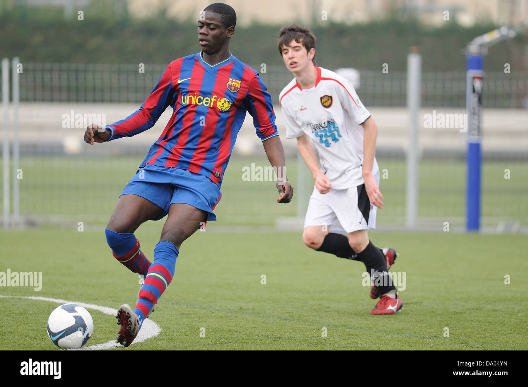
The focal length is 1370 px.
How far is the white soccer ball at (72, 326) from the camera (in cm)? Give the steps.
Opposite edges: (46, 326), (93, 326)
Real size ≈ 27.9 cm
Size in the image = 93 − 46 = 47 px
Distance from the camera = focal length × real size ÷ size in the image = 1370 × 27.9 ÷ 47 = 813.3 cm
